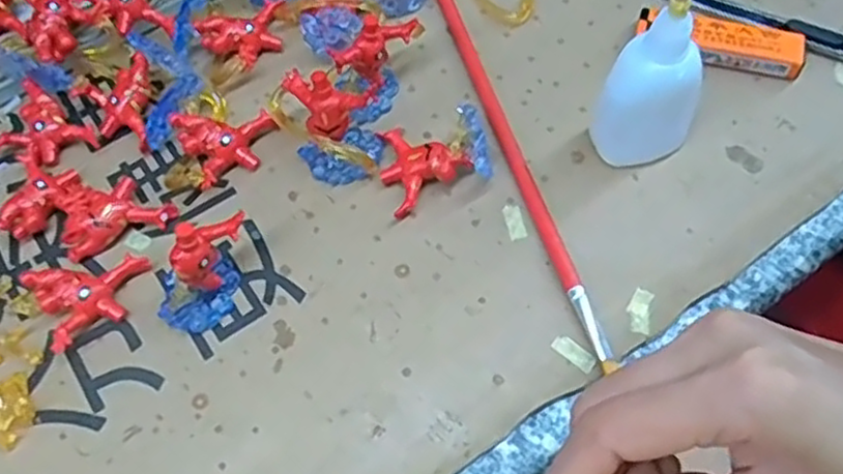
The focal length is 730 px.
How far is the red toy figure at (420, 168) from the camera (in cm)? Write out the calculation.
Opposite edges: (380, 170), (469, 170)
Physical size ≈ 4.1 cm
Size in pixels = 469 - 380 = 89 px
Distance = focal length × physical size / size in pixels = 730 × 4.1 / 89 = 33.6 cm
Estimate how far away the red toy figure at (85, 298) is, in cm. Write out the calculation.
Opposite edges: (43, 312), (150, 262)
Physical size ≈ 5.0 cm
Size in pixels = √((150 - 43)² + (312 - 262)²) = 118 px
Distance = focal length × physical size / size in pixels = 730 × 5.0 / 118 = 30.9 cm
